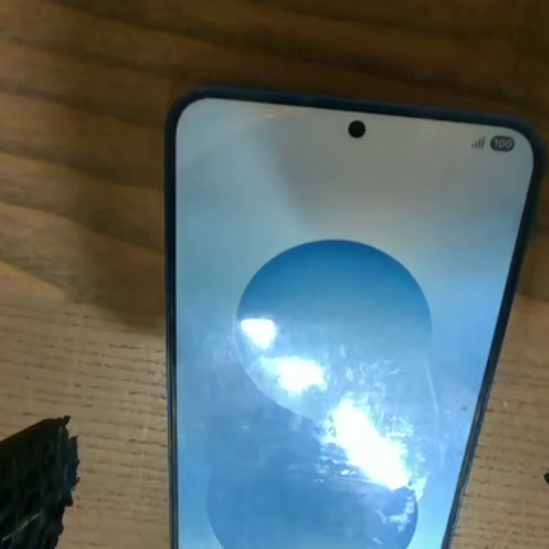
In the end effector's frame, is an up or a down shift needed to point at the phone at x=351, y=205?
For pointing at the phone at x=351, y=205, the required vertical shift in the gripper's frame is up.
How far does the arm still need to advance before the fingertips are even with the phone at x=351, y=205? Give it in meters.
The along-axis distance from the fingertips to the phone at x=351, y=205 works out to 0.028 meters.
